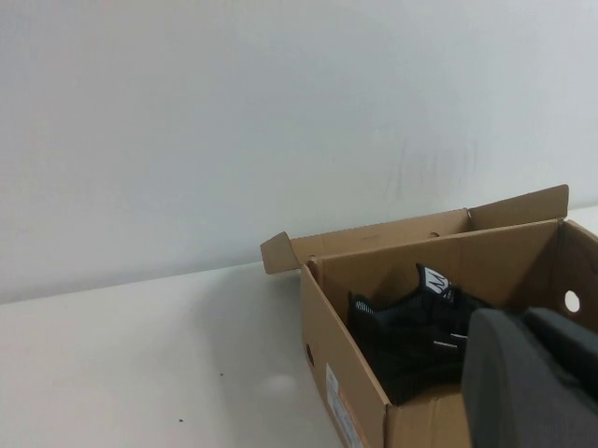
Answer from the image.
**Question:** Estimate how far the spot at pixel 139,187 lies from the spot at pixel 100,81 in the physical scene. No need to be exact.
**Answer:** about 6 inches

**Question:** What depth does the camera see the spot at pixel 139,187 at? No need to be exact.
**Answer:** about 28 inches

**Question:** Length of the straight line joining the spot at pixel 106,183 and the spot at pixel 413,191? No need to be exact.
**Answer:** about 17 inches

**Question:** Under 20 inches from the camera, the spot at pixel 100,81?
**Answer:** no

